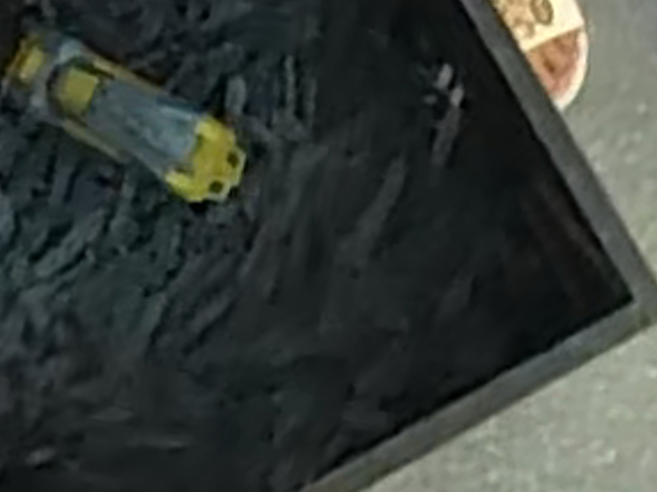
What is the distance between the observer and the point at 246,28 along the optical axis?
3.535ft

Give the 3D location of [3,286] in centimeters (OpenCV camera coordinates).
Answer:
(-21.9, 2.7, 106.8)

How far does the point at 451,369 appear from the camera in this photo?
3.408 ft

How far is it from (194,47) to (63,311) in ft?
0.653

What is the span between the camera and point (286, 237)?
1.070 metres

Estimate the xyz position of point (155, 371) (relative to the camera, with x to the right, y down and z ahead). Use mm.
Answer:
(-116, 83, 1061)

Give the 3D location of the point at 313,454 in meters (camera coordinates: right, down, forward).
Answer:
(-0.010, 0.137, 1.050)

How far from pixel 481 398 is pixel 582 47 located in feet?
1.344

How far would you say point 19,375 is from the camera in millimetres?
1069

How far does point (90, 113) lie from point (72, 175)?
83 mm

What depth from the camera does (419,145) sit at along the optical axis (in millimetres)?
1076

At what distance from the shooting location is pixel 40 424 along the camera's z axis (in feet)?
3.498

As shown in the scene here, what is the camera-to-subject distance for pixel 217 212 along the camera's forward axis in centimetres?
106.9

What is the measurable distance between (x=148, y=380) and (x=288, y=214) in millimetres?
145

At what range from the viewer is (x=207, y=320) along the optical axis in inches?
42.06

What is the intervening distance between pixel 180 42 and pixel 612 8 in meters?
0.354

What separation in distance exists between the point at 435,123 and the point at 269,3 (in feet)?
0.459

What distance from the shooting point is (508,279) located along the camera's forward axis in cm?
105.8
